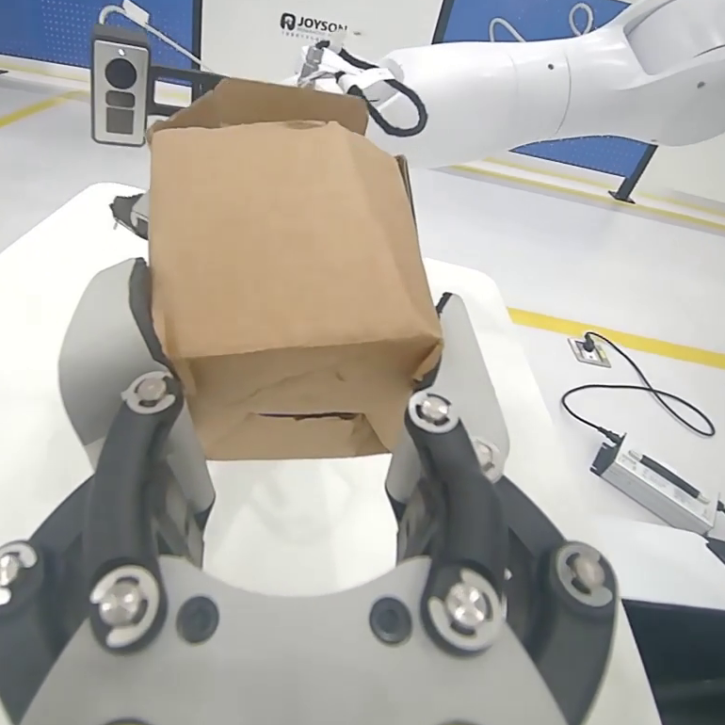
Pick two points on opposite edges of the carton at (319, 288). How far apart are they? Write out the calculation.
True size ≈ 6.7 cm
Endpoints: (153, 299), (427, 282)
Size in the image = √((427 - 153)² + (299 - 282)²) = 275 px
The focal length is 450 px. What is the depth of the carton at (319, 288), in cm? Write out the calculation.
Distance = focal length × true size / size in the image = 450 × 6.7 / 275 = 11.0 cm
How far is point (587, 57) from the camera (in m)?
0.319
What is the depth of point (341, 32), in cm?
253.8
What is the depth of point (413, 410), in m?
0.089
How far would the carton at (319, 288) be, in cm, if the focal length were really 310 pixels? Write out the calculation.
Distance = focal length × true size / size in the image = 310 × 6.7 / 275 = 7.6 cm
